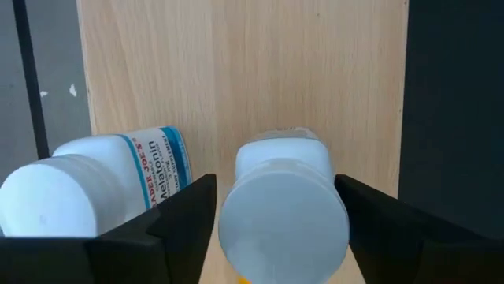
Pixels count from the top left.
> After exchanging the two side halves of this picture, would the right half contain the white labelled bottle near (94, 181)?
yes
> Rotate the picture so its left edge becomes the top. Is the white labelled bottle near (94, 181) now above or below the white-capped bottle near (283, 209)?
above
